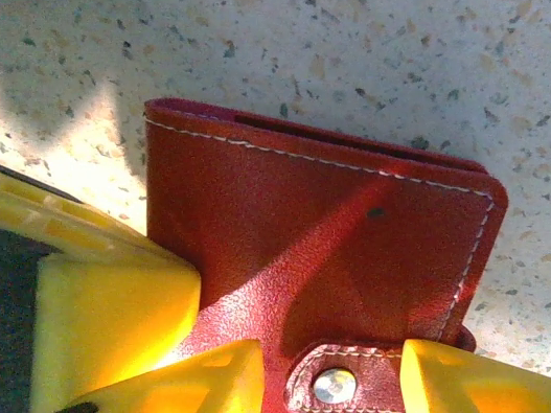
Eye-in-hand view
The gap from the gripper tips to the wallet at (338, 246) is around 2.8 cm.
